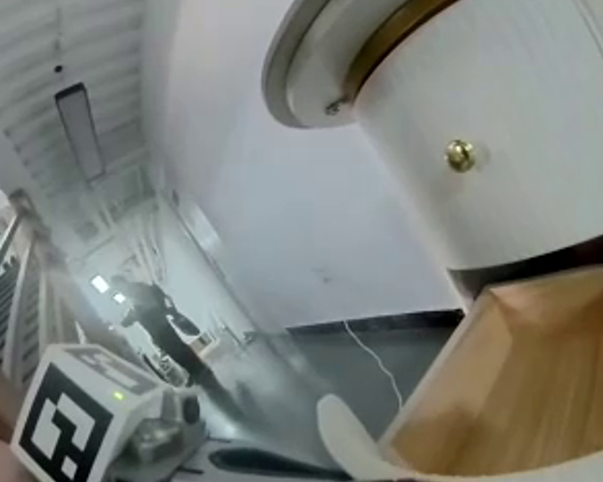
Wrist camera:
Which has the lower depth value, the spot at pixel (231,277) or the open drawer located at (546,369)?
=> open drawer located at (546,369)
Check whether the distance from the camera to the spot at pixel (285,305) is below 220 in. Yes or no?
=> Yes
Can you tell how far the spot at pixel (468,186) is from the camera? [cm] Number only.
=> 26.4
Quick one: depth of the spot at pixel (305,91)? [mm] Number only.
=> 364
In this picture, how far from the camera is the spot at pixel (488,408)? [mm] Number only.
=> 297
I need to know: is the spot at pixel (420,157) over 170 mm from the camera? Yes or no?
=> Yes
